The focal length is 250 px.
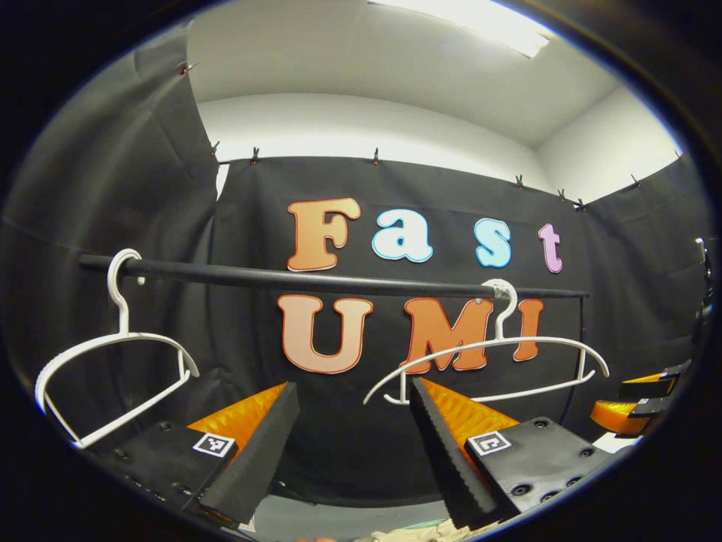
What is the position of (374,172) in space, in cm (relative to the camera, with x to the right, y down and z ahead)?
(6.3, -51.4, 101.6)

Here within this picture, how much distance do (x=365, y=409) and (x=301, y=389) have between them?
23.0cm

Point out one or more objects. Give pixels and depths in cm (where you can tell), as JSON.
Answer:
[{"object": "clothes", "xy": [414, 534]}, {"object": "black rail", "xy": [323, 282], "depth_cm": 19.9}]

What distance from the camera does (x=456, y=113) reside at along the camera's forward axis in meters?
1.697

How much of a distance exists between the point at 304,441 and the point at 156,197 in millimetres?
1037

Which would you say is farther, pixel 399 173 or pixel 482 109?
pixel 482 109

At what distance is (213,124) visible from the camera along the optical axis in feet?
3.971

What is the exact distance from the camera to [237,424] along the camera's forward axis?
3.16 inches

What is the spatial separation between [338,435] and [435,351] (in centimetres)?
49.8

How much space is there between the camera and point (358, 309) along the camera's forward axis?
737 mm

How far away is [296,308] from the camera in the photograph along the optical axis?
73.3 cm

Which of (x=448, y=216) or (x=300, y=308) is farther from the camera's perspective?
(x=448, y=216)

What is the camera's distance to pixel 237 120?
4.051 ft

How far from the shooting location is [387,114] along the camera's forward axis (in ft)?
4.753

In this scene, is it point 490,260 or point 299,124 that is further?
point 299,124

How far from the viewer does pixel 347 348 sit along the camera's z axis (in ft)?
2.322

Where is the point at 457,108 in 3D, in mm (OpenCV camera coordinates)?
(930, -1740, 1641)

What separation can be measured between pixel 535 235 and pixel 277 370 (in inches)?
48.34
